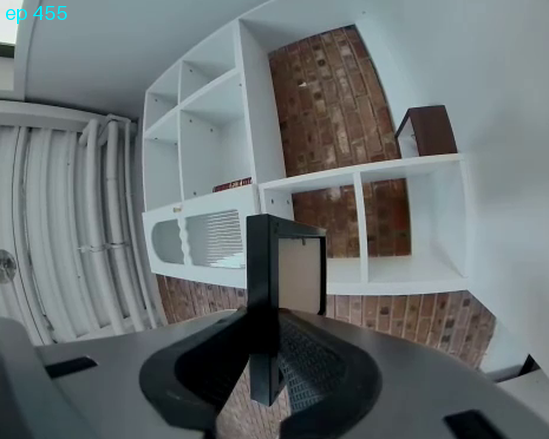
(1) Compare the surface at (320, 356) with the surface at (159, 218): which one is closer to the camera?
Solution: surface at (320, 356)
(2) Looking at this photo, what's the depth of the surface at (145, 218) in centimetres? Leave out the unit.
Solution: 73.7
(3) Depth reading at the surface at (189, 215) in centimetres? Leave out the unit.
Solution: 58.8
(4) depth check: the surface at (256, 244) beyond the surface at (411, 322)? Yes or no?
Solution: No
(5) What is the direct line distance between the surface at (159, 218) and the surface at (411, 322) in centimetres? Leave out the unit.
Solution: 115.5
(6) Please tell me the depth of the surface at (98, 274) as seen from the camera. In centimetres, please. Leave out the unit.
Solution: 87.5
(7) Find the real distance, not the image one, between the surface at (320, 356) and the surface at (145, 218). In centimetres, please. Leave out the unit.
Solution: 93.5
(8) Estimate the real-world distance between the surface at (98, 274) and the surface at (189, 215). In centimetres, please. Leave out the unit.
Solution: 103.0
